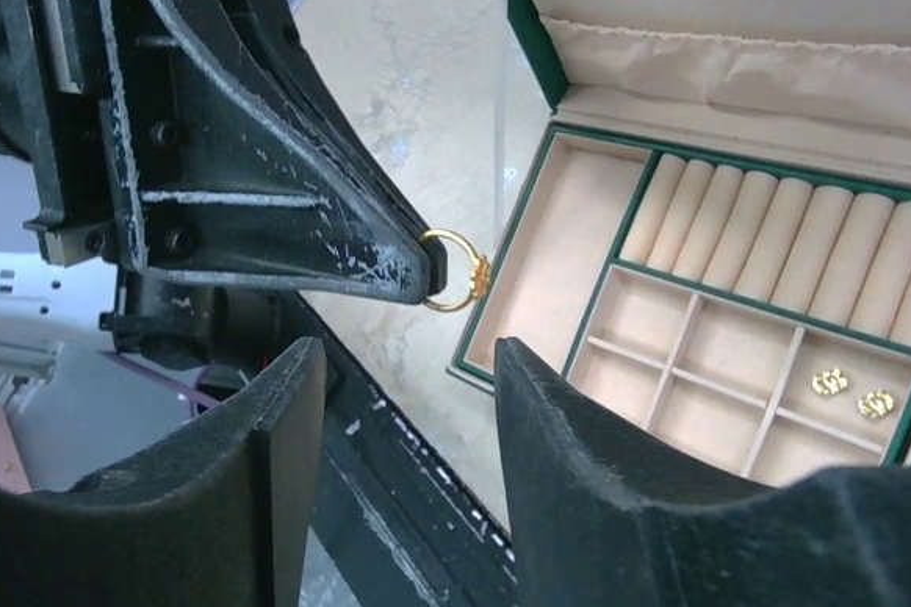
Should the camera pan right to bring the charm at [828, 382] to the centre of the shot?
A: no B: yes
B
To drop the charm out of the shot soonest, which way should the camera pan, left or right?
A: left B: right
A
